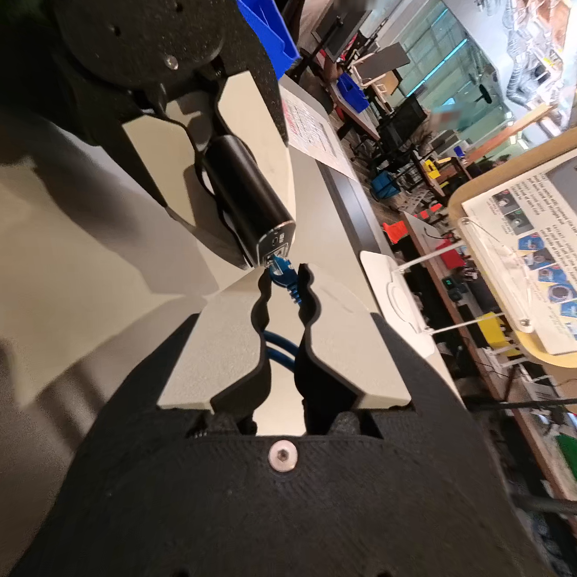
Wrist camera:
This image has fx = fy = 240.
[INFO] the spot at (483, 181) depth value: 439 mm
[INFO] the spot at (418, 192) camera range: 3886 mm
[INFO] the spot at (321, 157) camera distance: 549 mm
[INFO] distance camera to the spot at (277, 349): 242 mm
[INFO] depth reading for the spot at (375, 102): 4259 mm
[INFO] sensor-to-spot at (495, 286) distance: 408 mm
